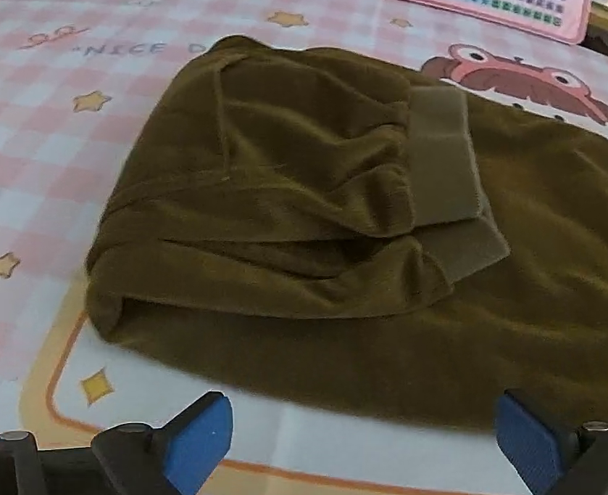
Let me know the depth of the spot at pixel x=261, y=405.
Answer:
20.0 cm
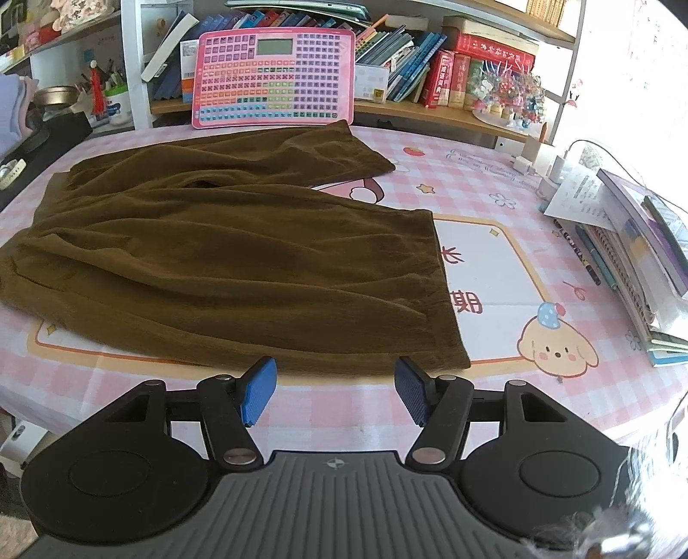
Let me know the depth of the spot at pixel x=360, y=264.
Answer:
27.5 cm
